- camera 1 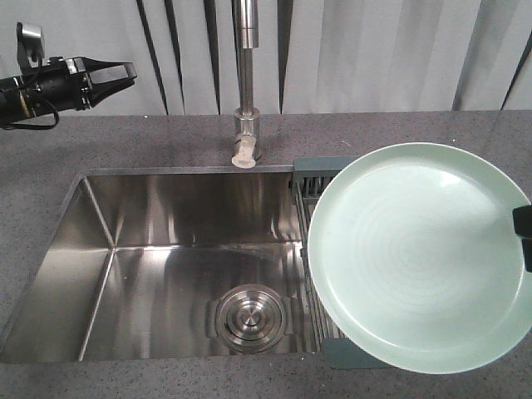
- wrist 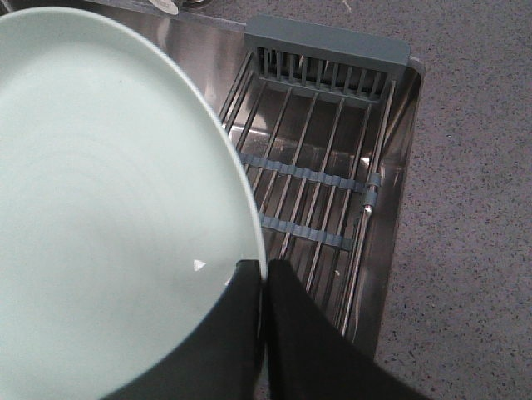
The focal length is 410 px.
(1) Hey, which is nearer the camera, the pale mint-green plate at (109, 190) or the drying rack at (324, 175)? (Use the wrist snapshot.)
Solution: the pale mint-green plate
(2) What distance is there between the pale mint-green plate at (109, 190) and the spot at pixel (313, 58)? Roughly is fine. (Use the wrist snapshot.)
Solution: approximately 39 centimetres
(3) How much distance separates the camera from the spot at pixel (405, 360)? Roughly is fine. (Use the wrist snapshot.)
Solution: approximately 31 centimetres
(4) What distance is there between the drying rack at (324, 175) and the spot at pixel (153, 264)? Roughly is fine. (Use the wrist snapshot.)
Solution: approximately 33 centimetres
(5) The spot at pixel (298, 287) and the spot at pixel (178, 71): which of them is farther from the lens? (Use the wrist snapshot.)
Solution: the spot at pixel (178, 71)
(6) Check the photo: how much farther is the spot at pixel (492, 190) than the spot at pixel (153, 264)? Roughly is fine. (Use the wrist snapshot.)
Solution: approximately 23 centimetres
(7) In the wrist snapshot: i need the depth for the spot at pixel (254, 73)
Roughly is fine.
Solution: approximately 53 centimetres
